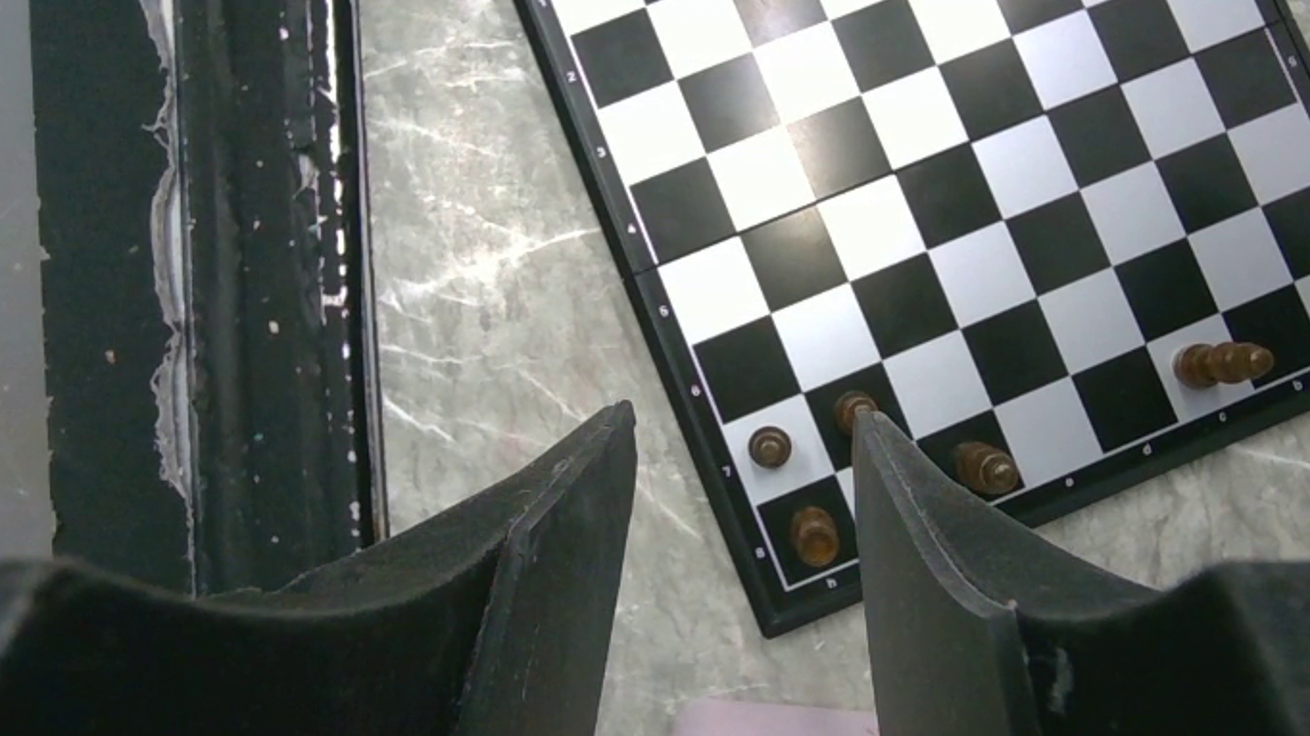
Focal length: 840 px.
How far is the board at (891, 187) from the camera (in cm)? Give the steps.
Physical size: about 27.8 cm
Edge pixels: (630, 292), (1294, 26)
Size in the image = sqrt((1294 - 630)^2 + (292 - 26)^2) = 715 px
Distance from the camera = focal length * physical size / size in the image = 840 * 27.8 / 715 = 32.7 cm
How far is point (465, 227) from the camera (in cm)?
32.8
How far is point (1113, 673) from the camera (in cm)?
4.2
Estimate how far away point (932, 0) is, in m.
0.321
